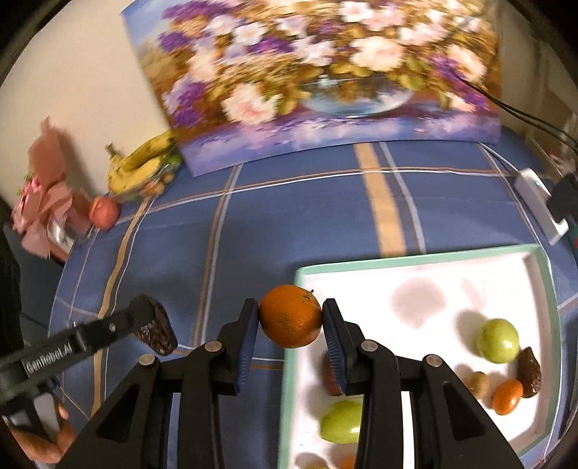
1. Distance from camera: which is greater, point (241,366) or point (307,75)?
point (307,75)
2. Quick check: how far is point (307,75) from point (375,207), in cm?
20
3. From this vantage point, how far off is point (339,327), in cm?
9
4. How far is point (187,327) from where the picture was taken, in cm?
23
